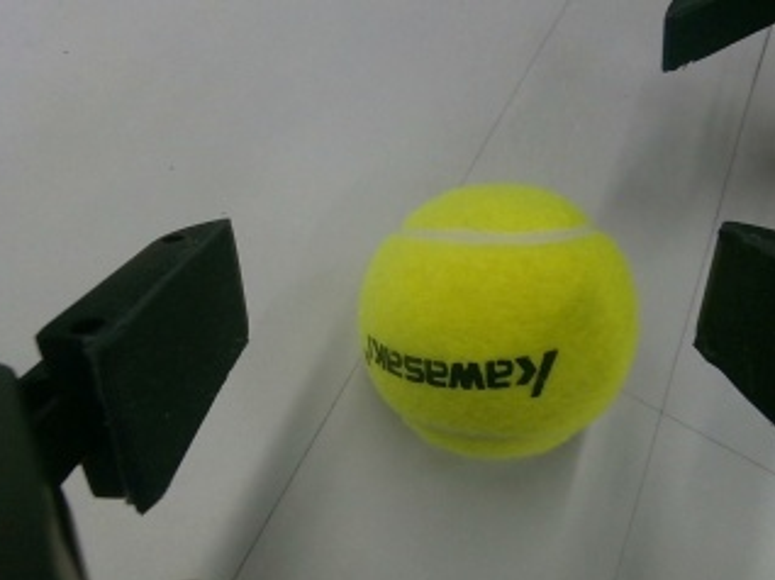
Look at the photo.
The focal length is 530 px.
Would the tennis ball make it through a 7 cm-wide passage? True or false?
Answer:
True.
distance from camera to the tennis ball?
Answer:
10.1 cm.
